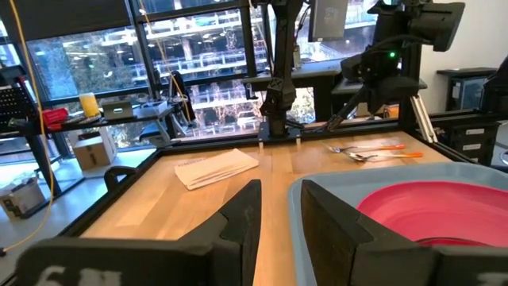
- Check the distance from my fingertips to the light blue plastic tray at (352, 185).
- roughly 42.9 cm
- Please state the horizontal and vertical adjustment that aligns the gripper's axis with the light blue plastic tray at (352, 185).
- right: 17.4 cm, then down: 18.7 cm
